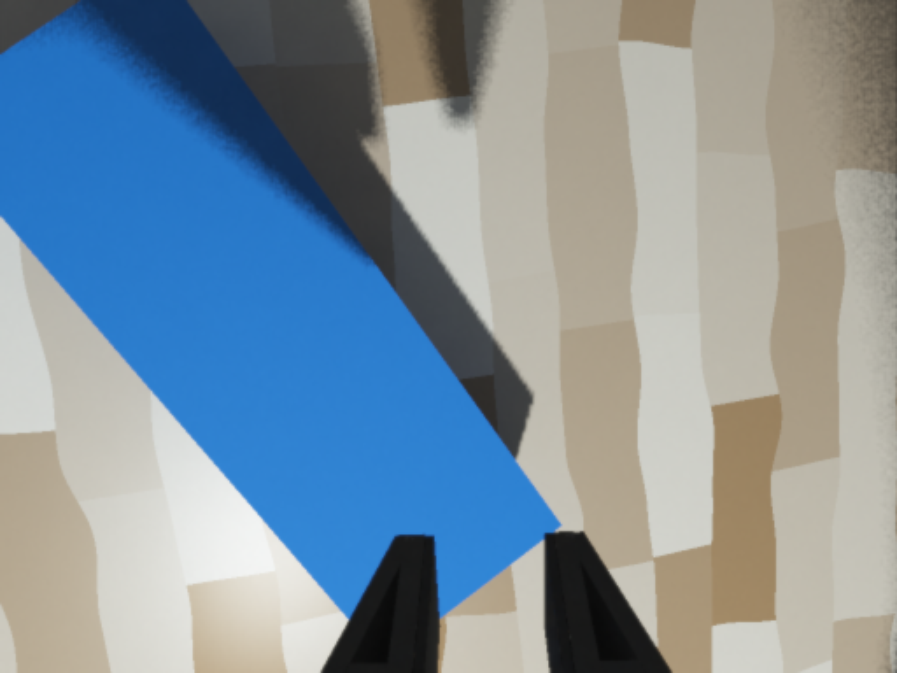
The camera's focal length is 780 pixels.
the block at (249, 300) vertical displacement from TCP boresight, wrist camera (centimeters; count up as positive) = 1.8
pixel (433, 416) distance (gripper tips) (centimeters) = 8.2
fingertips to pixel (810, 44) (centimeters) = 21.7
Gripper-view vertical move to pixel (769, 589) = down
the block at (249, 300) sideways distance from gripper (centimeters; use signs: + is right) = -5.6
the block at (249, 300) distance along gripper axis (centimeters) = 7.5
pixel (769, 589) sideways distance from gripper (centimeters; count right as positive) = 10.9
